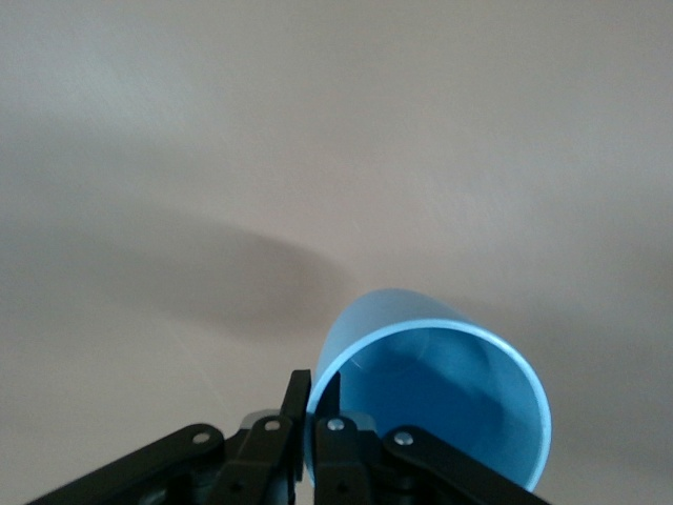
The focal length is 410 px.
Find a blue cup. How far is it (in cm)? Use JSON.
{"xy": [416, 365], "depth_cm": 23.3}
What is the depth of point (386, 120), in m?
0.280
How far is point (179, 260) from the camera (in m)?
0.289
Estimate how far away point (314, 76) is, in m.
0.272
